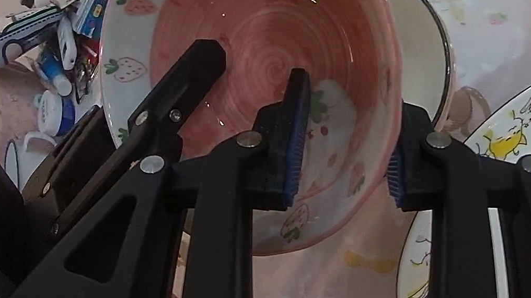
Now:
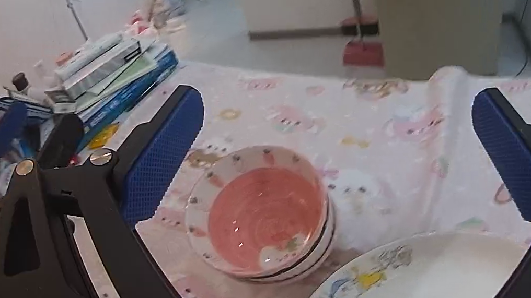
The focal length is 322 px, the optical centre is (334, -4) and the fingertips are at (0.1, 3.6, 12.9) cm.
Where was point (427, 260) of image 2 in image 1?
out of view
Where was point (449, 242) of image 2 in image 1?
out of view
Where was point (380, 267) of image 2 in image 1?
[520, 126]
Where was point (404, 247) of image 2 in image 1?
out of view
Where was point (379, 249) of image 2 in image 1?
[521, 98]
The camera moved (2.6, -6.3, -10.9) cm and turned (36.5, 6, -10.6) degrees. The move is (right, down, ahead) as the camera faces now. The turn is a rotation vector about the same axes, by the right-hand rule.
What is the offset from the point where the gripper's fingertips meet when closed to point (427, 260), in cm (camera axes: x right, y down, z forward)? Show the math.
Match in image 1: out of view, so can't triangulate
Estimated depth: about 17.9 cm
Right of the camera: about 7.2 cm
Down from the camera: about 20.6 cm
Offset = (right, down, depth) - fingertips = (7.2, 20.6, 17.9) - (0.1, 3.6, 12.9) = (7.1, 17.0, 5.0) cm
Between the fingers? no
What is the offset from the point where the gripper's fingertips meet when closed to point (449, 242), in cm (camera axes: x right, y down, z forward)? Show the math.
Match in image 1: out of view, so can't triangulate
Estimated depth: about 18.1 cm
Right of the camera: about 8.8 cm
Down from the camera: about 19.0 cm
Offset = (right, down, depth) - fingertips = (8.8, 19.0, 18.1) - (0.1, 3.6, 12.9) = (8.7, 15.4, 5.2) cm
Between the fingers? no
